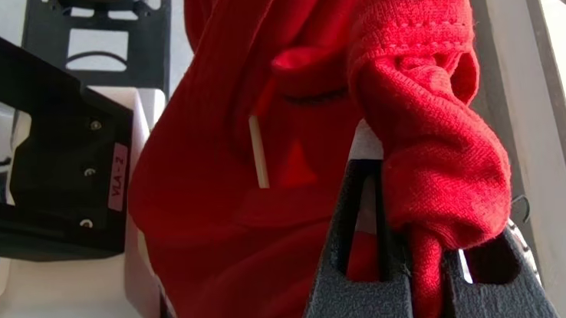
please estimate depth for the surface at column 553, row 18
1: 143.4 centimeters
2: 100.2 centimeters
2
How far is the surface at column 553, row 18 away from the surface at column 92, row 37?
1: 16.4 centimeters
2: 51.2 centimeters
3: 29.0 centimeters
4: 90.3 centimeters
4
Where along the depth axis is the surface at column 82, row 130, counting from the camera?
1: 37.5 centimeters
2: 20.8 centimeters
1
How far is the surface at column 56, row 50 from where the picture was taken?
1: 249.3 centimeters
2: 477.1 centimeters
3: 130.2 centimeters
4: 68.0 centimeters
4
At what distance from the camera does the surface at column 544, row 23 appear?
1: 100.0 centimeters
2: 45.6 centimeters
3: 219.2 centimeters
1
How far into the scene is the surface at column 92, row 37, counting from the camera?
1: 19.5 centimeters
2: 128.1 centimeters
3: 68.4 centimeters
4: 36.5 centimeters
3
